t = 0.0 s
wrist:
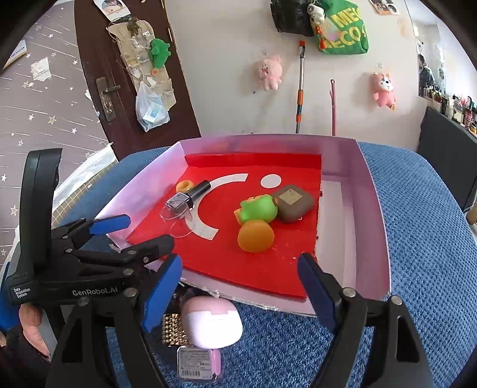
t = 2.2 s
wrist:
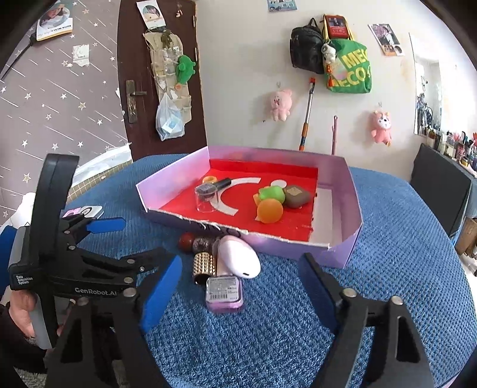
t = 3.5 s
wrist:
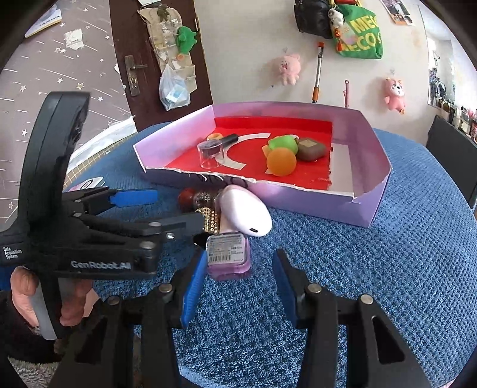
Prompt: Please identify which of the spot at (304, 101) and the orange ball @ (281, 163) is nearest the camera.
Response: The orange ball @ (281, 163)

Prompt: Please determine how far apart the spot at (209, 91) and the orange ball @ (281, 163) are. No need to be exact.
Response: Approx. 58 inches

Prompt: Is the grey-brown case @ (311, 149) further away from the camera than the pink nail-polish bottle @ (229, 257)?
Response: Yep

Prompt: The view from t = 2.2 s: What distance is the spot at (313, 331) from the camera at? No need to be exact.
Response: Approx. 5 inches

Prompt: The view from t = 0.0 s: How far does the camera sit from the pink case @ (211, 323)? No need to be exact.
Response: Approx. 5 inches

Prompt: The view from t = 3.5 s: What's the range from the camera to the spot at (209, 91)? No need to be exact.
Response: Approx. 52 inches

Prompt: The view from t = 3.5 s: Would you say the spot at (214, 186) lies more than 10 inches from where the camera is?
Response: Nope

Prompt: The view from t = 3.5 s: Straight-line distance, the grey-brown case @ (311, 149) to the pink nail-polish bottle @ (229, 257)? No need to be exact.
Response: Approx. 8 inches

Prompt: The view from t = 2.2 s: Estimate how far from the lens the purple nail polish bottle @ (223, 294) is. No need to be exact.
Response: Approx. 6 inches

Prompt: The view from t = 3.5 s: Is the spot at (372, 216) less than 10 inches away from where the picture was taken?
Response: Yep

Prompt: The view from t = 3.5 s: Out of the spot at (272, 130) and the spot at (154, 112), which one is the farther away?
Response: The spot at (154, 112)

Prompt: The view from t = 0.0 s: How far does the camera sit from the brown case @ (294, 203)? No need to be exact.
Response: Approx. 8 inches

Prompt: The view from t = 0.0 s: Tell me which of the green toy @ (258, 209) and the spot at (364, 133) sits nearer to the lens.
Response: The green toy @ (258, 209)

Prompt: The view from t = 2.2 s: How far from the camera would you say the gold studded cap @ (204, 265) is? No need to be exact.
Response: Approx. 7 inches

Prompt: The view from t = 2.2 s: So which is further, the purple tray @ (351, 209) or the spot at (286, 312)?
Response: The purple tray @ (351, 209)

